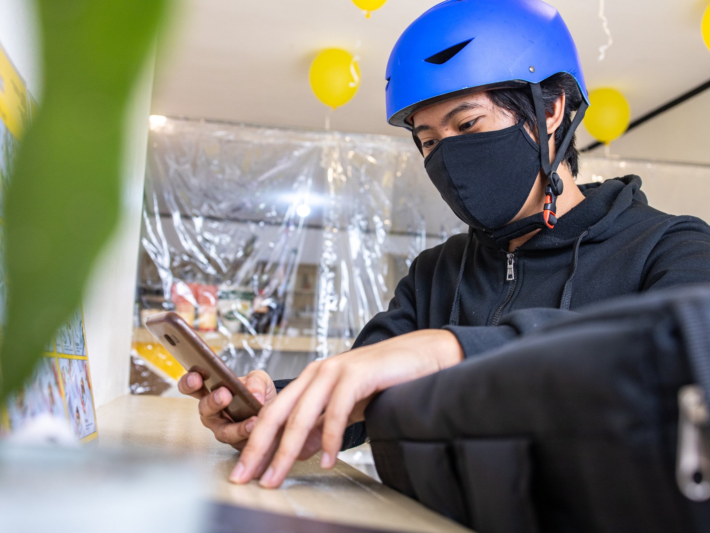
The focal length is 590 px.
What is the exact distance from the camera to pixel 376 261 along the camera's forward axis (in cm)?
293

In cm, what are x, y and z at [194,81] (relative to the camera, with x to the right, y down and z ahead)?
(-97, -111, 354)

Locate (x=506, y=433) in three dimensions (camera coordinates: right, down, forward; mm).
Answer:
(77, 85, 302)

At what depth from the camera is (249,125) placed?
2.83 meters

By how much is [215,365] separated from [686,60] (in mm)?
3426

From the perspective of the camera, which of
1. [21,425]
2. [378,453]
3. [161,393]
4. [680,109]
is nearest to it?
[21,425]

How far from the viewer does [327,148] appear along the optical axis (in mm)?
2911

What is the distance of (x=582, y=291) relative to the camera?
38.0 inches

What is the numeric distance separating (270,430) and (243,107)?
3734 millimetres

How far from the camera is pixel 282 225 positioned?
2.93 m

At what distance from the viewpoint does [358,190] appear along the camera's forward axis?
9.66 ft

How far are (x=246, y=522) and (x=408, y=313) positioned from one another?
101 cm

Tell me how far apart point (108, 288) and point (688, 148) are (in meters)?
3.67

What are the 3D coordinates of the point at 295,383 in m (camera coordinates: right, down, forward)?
(-0.05, 0.09, 0.46)

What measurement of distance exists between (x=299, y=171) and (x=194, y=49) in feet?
2.99

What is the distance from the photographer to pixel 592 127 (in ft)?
10.5

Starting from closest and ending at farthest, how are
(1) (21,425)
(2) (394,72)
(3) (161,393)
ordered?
(1) (21,425) → (2) (394,72) → (3) (161,393)

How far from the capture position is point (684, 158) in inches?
144

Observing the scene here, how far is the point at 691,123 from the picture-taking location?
3558mm

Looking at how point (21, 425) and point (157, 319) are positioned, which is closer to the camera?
point (21, 425)

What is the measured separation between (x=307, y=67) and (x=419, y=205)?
1032mm

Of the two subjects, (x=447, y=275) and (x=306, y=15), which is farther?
(x=306, y=15)
